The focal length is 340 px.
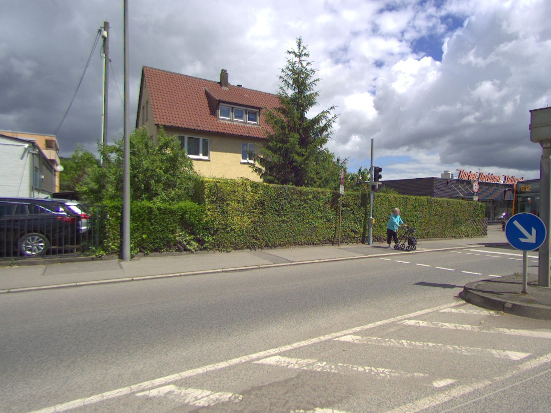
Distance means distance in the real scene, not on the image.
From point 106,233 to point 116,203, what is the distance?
0.78m

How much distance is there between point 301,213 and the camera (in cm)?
1226

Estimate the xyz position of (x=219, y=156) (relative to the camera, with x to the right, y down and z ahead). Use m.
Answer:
(-3.90, -3.40, 24.27)

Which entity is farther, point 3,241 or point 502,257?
point 502,257

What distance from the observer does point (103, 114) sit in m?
10.5

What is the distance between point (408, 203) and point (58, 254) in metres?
13.5

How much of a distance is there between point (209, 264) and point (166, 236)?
2.14m

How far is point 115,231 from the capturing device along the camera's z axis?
30.4 ft

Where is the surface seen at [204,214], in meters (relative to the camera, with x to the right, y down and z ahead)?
(-2.14, 0.22, 10.43)

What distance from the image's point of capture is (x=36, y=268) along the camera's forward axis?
7914 mm

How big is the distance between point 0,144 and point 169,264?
2359 cm

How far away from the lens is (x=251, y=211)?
11.2 m

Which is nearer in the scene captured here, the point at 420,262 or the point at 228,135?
the point at 420,262

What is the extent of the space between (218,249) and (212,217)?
98 cm

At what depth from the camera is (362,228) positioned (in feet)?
45.9

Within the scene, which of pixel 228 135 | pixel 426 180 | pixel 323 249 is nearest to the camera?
pixel 323 249

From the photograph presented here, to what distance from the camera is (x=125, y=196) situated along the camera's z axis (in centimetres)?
919

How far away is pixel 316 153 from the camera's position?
17736 millimetres

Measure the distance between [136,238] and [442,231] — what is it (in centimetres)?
1449

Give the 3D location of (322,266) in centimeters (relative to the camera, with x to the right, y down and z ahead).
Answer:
(121, 147, 861)

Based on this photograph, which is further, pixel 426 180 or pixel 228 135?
pixel 426 180

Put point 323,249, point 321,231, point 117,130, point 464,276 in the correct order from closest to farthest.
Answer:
point 464,276 < point 117,130 < point 323,249 < point 321,231

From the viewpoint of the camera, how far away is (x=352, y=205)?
13.7 metres
